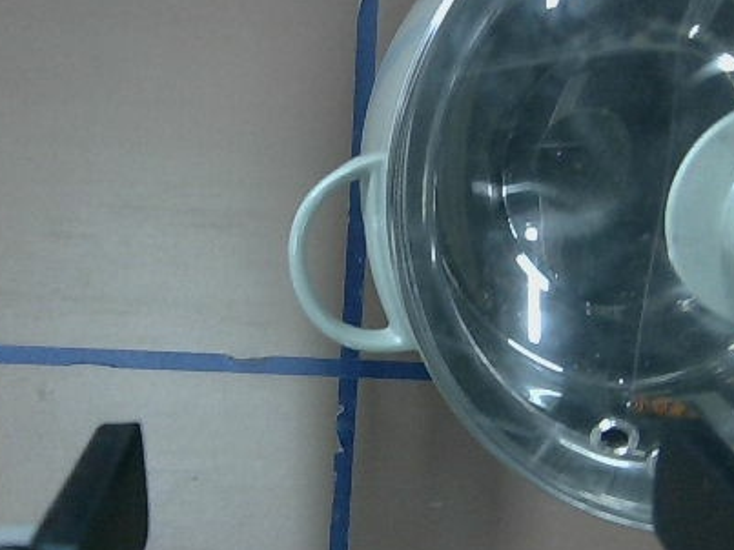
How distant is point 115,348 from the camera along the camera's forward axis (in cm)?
44.0

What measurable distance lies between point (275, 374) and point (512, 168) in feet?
0.536

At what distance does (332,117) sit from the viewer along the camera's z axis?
0.420 metres

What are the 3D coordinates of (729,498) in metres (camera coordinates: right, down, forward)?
(0.050, 0.031, 0.120)

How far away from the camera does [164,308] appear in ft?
1.433

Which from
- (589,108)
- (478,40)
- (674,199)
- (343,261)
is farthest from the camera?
(343,261)

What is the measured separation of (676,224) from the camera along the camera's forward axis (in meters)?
0.265

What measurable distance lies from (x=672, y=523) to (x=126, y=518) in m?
0.087

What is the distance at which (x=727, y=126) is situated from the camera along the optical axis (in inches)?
10.17

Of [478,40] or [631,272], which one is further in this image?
[631,272]

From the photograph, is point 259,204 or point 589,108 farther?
point 259,204

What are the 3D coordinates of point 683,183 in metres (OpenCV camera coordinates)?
(0.097, -0.028, 0.262)

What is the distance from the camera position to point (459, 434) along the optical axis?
459 mm

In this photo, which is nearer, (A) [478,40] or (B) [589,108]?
(A) [478,40]

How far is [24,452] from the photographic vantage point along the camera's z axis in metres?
0.449

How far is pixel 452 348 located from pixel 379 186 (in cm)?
6.4

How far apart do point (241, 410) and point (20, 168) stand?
16.7 centimetres

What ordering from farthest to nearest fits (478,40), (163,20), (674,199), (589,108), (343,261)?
(343,261) > (163,20) > (589,108) > (478,40) > (674,199)

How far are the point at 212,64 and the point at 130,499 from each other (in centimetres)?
31.2

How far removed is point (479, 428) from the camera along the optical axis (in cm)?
30.6

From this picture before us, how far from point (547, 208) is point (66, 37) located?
244 millimetres

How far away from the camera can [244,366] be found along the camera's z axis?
1.460 feet

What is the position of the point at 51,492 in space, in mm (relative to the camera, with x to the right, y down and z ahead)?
(-168, 116, 455)
